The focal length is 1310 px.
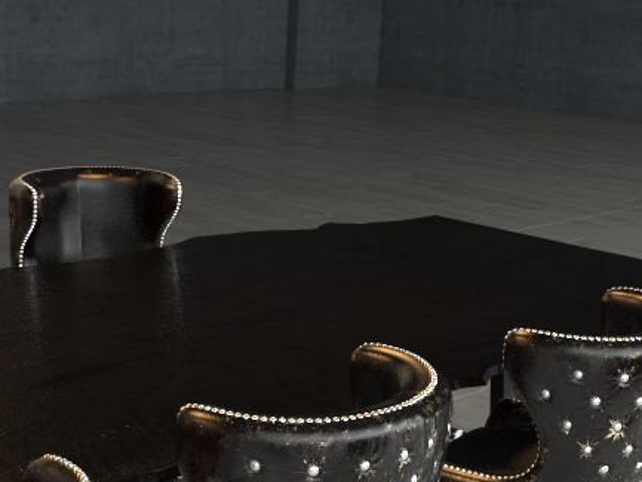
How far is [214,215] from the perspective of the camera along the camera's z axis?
8673 millimetres

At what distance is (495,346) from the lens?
2.87m

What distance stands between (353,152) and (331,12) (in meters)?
5.79

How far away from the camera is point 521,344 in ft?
7.77

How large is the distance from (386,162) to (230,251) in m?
7.81

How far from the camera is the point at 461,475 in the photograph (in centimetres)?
250

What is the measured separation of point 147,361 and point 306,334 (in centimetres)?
40

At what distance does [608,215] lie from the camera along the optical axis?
9486mm

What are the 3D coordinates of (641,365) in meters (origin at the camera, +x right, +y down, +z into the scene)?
(0.56, 0.22, 2.34)

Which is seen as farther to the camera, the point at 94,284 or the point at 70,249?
the point at 70,249

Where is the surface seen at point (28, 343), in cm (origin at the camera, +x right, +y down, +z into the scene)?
(-60, 21, 270)

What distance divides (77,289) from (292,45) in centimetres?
1400

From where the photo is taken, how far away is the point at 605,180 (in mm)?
11076

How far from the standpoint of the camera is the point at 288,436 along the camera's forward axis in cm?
183

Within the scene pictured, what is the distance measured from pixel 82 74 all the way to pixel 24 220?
11302 millimetres

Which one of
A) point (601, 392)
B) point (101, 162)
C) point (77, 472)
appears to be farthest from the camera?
point (101, 162)

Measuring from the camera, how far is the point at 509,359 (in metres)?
2.39

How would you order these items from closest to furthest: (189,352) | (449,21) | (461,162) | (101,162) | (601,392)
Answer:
(601,392), (189,352), (101,162), (461,162), (449,21)

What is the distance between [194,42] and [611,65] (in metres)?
5.00

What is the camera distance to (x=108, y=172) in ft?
12.4

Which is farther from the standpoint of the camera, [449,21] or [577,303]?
[449,21]

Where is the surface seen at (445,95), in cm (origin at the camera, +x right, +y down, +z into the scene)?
(164, -191, 1724)

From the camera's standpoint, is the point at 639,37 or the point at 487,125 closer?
the point at 487,125
